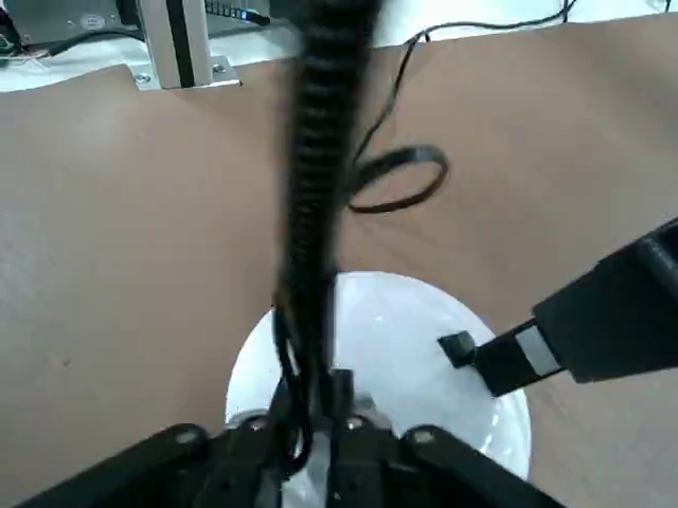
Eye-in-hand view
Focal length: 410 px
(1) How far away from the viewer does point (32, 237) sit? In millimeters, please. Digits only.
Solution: 231
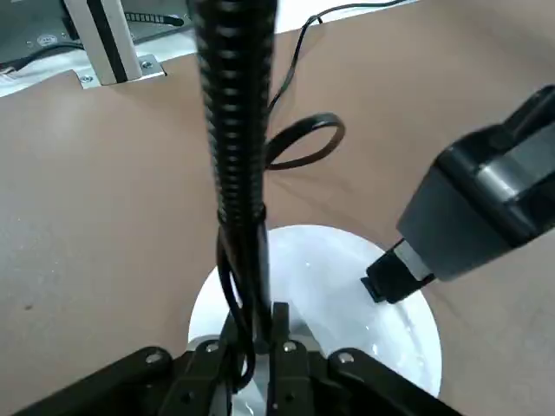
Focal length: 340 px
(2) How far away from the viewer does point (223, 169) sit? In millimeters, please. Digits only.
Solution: 69
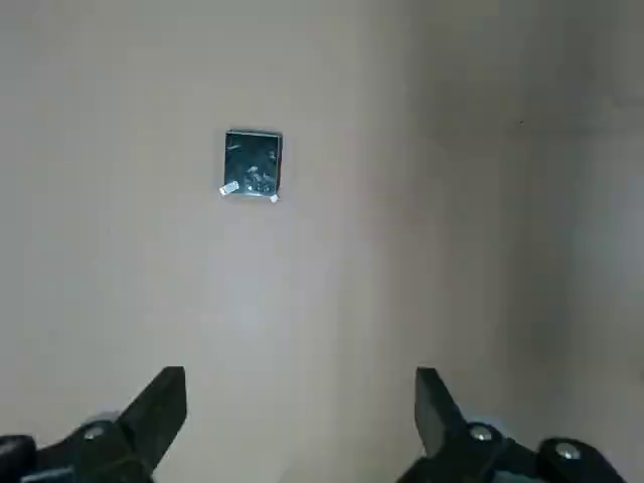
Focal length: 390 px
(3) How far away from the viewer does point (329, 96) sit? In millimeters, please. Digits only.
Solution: 523
